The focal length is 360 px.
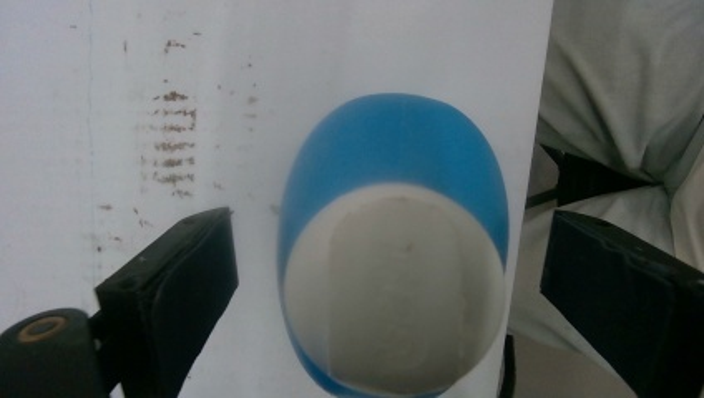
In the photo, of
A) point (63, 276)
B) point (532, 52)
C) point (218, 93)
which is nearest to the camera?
point (532, 52)

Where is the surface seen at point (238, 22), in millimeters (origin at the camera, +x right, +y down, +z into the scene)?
(-75, -117, 236)

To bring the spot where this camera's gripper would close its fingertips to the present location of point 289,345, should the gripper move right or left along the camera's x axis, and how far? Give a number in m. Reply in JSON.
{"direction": "left", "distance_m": 0.055}

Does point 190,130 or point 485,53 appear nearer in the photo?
point 485,53

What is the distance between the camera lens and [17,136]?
0.852ft

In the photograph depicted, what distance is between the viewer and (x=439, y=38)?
0.226 metres

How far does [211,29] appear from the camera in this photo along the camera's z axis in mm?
238

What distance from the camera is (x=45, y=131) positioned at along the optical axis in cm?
25.7

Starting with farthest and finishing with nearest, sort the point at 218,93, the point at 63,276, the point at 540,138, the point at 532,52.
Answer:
the point at 540,138 > the point at 63,276 > the point at 218,93 > the point at 532,52

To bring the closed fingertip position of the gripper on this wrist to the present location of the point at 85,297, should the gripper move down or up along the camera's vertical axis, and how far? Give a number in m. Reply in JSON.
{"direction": "down", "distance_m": 0.067}

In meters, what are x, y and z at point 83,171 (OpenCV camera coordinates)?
(-0.194, -0.020, 0.258)

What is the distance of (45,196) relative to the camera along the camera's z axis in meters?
0.263

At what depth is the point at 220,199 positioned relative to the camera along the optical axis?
251 millimetres

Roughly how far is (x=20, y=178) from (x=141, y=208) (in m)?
0.096

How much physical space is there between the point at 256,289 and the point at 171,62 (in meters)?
0.167

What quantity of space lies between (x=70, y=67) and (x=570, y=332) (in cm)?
48.1

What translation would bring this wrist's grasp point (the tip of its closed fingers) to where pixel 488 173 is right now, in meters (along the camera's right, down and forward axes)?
(0.079, -0.024, 0.119)

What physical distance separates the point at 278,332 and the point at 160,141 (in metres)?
0.158

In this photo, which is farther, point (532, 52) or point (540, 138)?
point (540, 138)

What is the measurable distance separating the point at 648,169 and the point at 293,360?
411 mm

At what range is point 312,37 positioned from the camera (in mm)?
233

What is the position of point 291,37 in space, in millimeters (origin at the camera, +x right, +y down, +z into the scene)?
(-40, -106, 234)

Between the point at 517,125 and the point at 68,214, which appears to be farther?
the point at 68,214

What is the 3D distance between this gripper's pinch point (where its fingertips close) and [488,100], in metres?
0.155

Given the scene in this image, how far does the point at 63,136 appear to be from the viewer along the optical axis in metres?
0.256

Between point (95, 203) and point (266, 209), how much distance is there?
0.128m

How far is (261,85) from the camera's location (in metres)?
0.239
